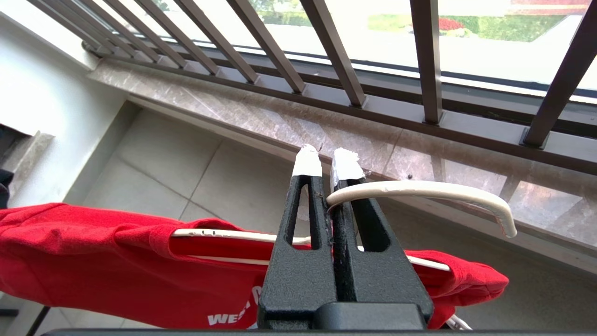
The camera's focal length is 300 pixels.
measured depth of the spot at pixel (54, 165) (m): 1.28
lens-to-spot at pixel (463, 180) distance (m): 0.49
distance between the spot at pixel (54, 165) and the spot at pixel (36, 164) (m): 0.06
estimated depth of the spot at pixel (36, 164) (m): 1.23
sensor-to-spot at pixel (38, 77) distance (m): 1.19
